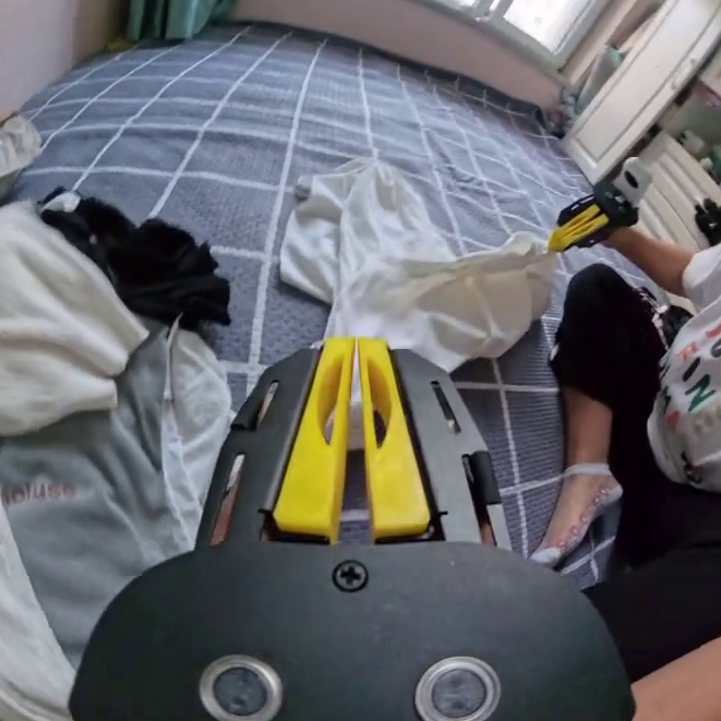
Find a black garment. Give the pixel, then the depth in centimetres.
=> (143,266), 26.6 cm
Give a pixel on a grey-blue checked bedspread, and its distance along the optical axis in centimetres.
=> (265,101), 59.7 cm
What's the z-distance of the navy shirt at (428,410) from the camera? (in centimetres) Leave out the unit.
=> no navy shirt in view
